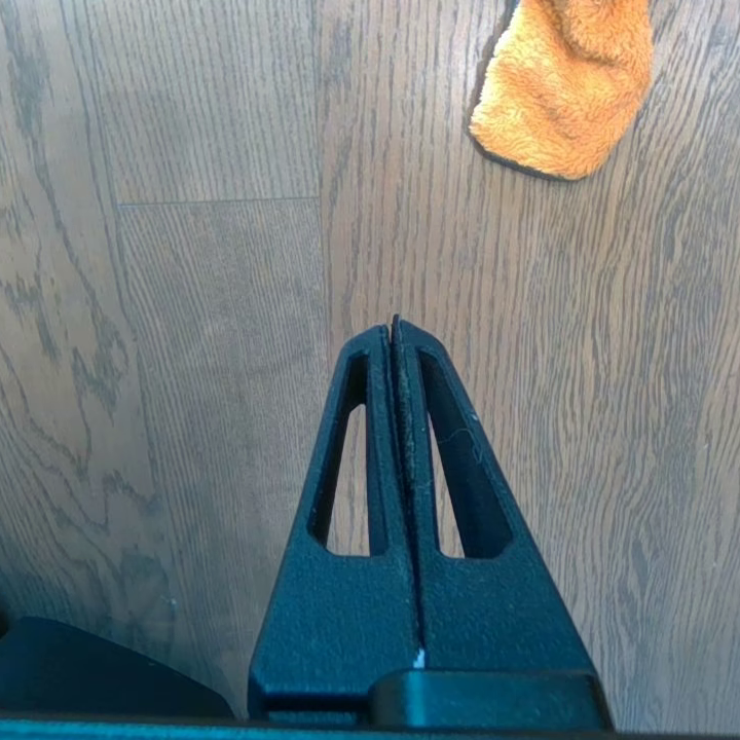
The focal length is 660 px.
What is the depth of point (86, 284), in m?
0.423
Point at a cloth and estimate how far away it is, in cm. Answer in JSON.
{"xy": [565, 83], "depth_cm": 34.8}
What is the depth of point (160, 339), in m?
0.436
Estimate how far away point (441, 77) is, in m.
0.375
